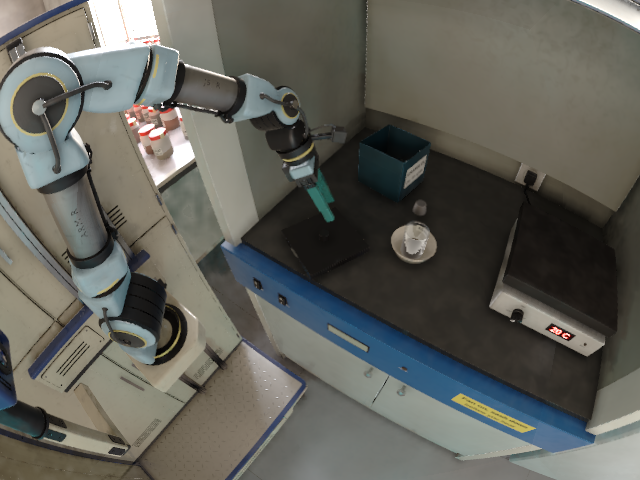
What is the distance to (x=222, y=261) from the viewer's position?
1767mm

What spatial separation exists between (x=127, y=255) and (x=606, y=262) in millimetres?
1084

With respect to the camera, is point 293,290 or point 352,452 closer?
point 293,290

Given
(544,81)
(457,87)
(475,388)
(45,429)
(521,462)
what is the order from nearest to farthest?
(45,429) < (475,388) < (544,81) < (457,87) < (521,462)

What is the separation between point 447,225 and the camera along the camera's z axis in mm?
740

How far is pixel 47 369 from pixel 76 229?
0.421 meters

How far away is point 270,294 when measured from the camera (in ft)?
2.491

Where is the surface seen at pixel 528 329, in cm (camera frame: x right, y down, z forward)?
(44.4, 19.1, 54.0)

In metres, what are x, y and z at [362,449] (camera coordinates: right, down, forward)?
(0.178, 0.875, 1.087)

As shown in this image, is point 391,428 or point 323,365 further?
point 391,428

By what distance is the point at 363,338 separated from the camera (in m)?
0.608

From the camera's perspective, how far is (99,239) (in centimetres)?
34.5

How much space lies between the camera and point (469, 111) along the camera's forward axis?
75.9cm

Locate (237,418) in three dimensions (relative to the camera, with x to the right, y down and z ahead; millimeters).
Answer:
(-324, 701, 1053)

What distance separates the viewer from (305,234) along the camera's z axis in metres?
0.717

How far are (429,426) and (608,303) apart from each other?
2.274 feet

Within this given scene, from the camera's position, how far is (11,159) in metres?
0.314

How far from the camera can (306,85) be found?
69.2cm

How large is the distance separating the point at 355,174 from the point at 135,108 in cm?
136.1

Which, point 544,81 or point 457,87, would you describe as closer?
point 544,81

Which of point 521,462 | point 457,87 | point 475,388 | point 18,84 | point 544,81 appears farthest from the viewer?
point 521,462

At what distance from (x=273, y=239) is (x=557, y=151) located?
80.5cm

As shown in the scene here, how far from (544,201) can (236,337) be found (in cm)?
123.4
